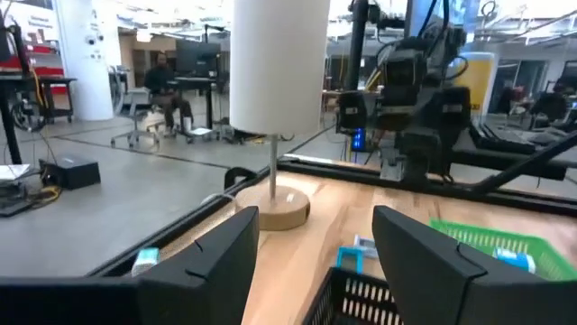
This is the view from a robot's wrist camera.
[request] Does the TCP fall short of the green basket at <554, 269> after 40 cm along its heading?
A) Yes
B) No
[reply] B)
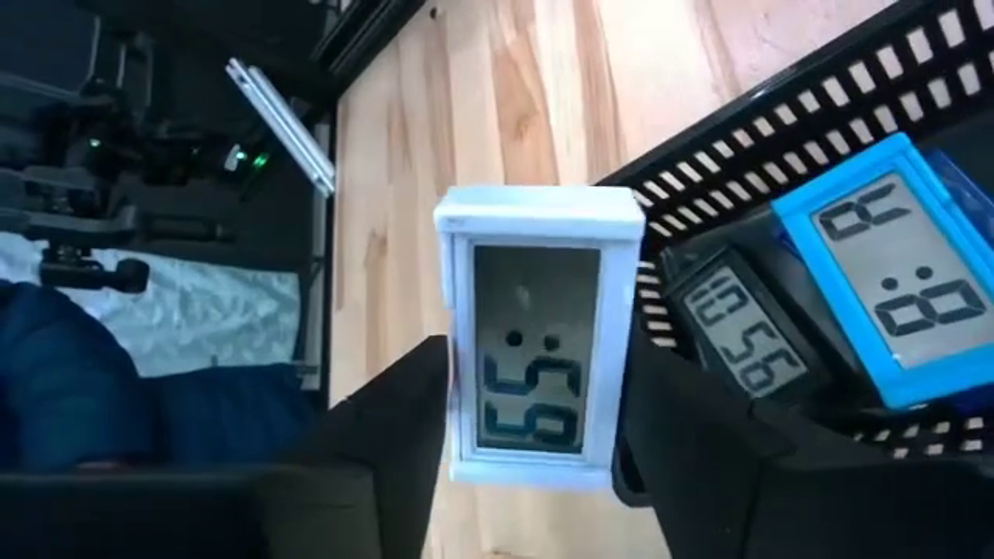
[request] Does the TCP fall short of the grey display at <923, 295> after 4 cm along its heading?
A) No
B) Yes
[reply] A)
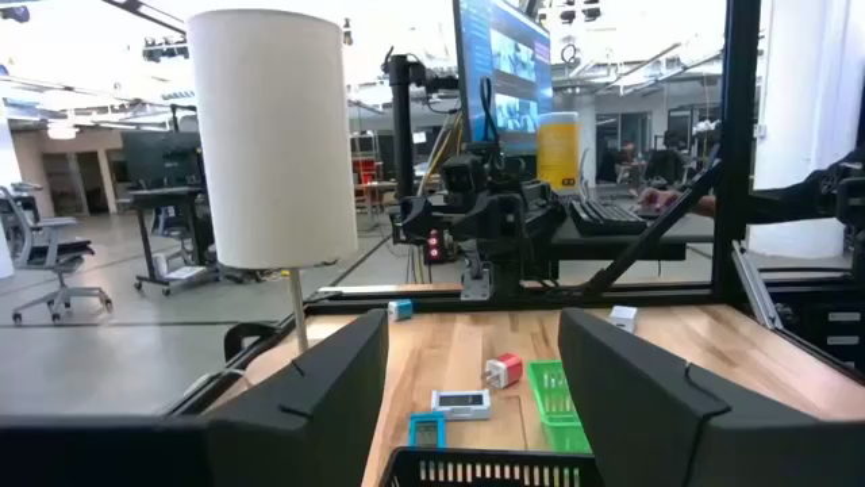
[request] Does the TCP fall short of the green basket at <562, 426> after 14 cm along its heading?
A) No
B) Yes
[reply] B)
